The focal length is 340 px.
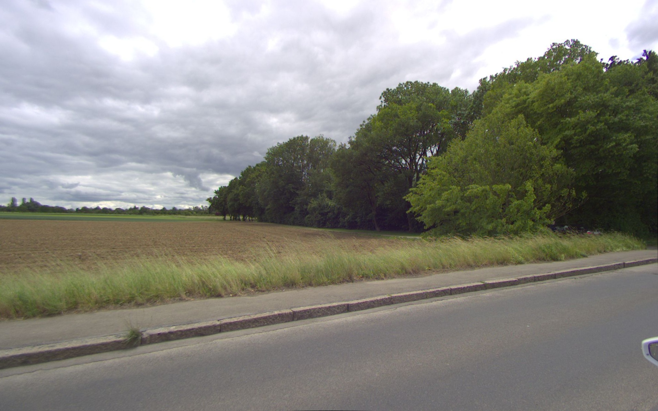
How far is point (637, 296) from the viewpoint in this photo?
6.45m

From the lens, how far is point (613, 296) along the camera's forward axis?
21.4ft

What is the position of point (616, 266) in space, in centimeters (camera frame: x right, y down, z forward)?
(893, 177, 1059)

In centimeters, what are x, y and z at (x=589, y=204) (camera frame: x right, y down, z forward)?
(1951, -23, 2550)

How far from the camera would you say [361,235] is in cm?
4188

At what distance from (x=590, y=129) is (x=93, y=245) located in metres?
35.5

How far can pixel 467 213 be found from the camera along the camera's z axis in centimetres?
1984

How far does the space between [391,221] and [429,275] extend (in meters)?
49.0

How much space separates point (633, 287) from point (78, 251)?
87.8ft

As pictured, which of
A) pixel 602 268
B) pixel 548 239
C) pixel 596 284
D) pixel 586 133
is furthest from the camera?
pixel 586 133

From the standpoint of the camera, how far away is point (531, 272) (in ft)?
28.0

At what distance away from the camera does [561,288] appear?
288 inches

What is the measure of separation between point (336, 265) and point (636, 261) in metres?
11.3

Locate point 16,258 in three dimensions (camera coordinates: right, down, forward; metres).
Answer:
(-17.25, 2.66, 18.47)

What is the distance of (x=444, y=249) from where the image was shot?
1043 cm

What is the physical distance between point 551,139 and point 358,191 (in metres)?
33.0

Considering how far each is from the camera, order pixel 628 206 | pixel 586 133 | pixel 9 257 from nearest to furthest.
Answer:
pixel 9 257
pixel 586 133
pixel 628 206

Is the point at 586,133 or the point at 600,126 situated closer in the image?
the point at 600,126

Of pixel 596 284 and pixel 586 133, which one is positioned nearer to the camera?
pixel 596 284

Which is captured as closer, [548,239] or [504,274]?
[504,274]

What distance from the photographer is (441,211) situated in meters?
21.6

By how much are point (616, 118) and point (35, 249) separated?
129 ft

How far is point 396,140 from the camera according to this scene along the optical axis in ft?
165
